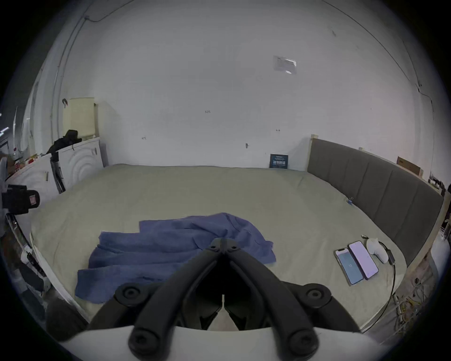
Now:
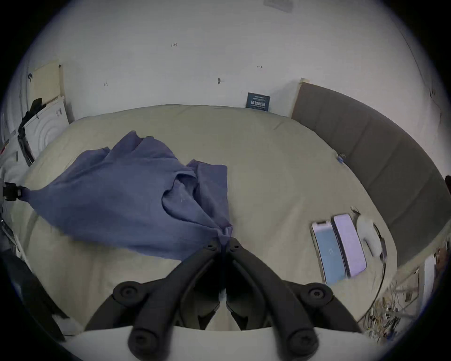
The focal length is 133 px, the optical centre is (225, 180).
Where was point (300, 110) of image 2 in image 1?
[313, 164]
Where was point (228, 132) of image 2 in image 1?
[266, 195]
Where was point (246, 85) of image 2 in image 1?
[268, 147]
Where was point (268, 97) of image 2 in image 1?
[287, 156]
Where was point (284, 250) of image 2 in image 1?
[321, 269]
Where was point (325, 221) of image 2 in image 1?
[343, 248]
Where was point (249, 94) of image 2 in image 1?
[271, 155]
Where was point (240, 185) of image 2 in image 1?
[287, 234]
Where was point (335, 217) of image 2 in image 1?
[350, 244]
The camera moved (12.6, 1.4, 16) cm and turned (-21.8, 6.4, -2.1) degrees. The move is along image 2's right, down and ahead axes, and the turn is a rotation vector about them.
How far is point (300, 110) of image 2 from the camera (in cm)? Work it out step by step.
Same point in image 1: (313, 164)
Lens distortion: too large to triangulate
Depth ~ 74.1 cm
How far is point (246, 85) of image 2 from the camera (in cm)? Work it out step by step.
Same point in image 1: (268, 147)
Lens distortion: too large to triangulate
Depth ~ 80.3 cm
